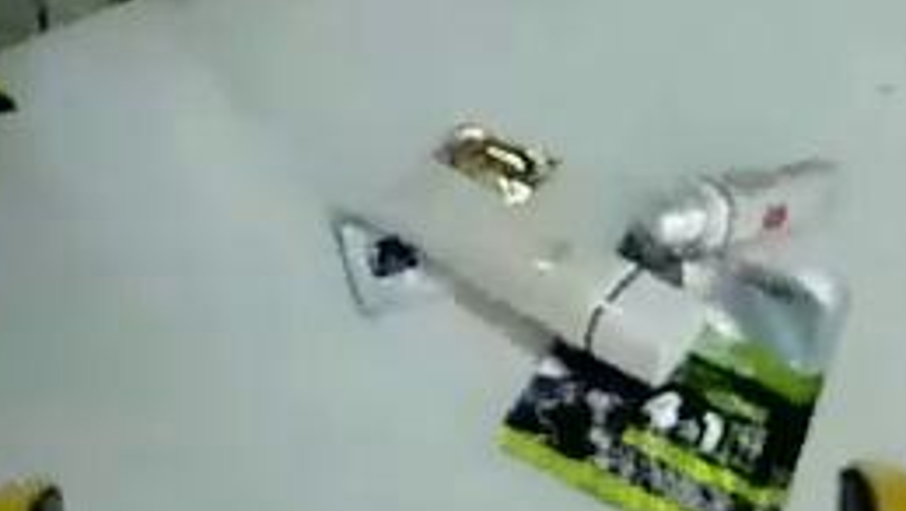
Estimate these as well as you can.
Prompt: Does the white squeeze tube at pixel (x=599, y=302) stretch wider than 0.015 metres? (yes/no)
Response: Yes.

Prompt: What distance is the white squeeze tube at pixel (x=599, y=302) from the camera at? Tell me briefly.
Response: The camera is 0.289 metres from the white squeeze tube at pixel (x=599, y=302).

